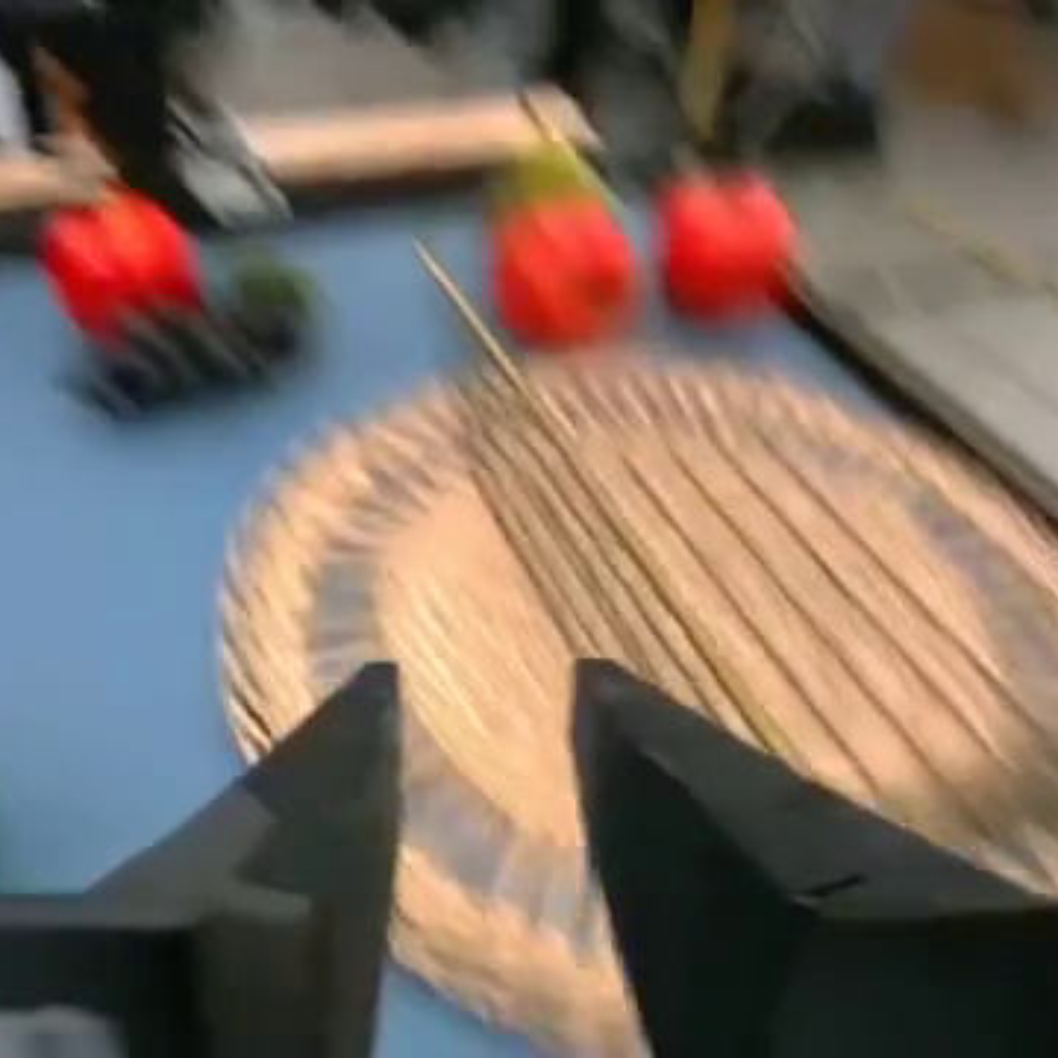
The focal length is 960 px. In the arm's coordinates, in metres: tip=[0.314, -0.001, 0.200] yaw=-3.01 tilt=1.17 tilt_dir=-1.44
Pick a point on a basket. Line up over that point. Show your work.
Basket: at (739, 648)
Where the gripper would land: below the image
Gap right in the image ≈ 0.126 m
Gap up in the image ≈ 0.178 m
Image right, in the arm's axes = (cos(yaw), sin(yaw)) = (cos(-3.01), sin(-3.01)) = (-0.991, -0.131)
Image up, in the arm's axes = (-sin(yaw), cos(yaw)) = (0.131, -0.991)
Move = gap right × image right + gap up × image up = 0.126 × (-0.991, -0.131) + 0.178 × (0.131, -0.991) = (-0.102, -0.193) m
New position = tip + move = (0.314, -0.001) + (-0.102, -0.193) = (0.212, -0.194) m
Distance to move = √((-0.102)² + (-0.193)²) = 0.218 m
Already lined up (within 0.02 m)? 0.218 ≥ 0.02, so no
